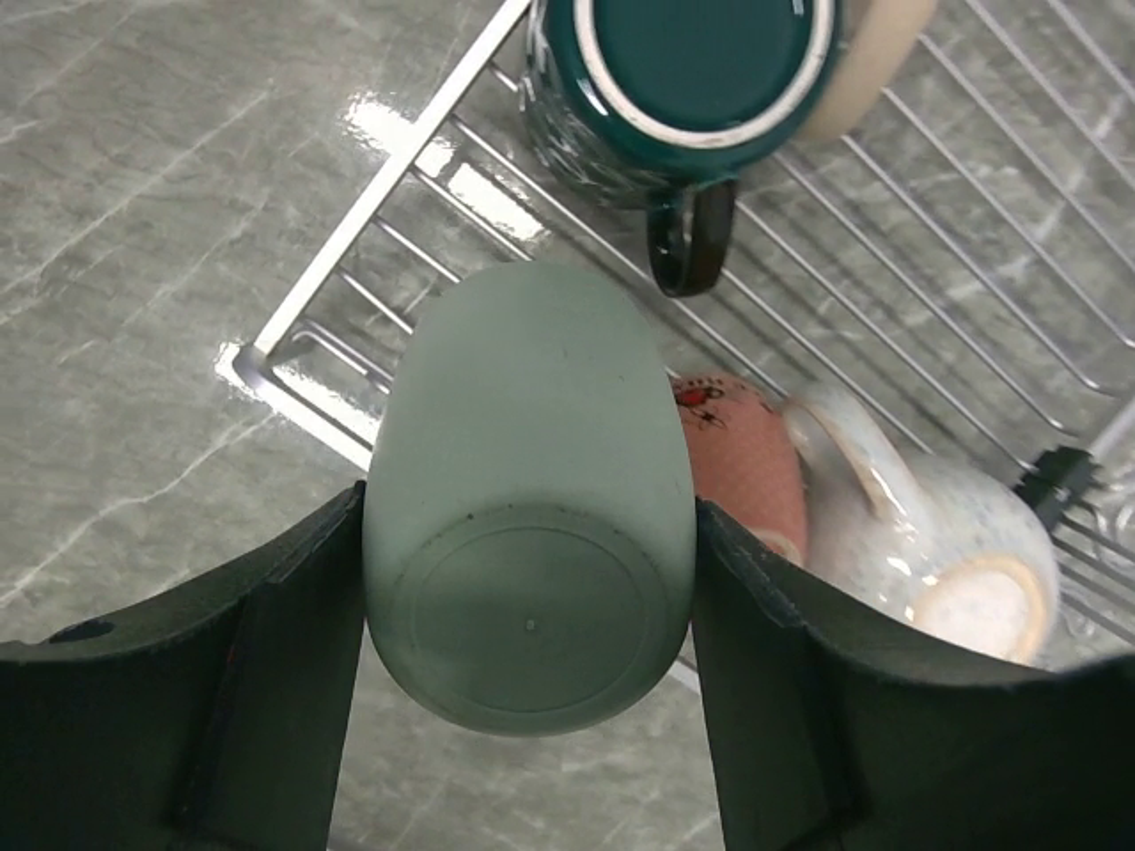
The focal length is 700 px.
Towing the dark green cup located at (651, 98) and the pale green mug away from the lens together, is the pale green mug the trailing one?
yes

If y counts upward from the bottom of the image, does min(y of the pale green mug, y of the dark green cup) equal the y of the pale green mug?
yes

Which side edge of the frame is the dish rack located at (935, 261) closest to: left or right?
right

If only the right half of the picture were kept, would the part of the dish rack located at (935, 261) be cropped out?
no

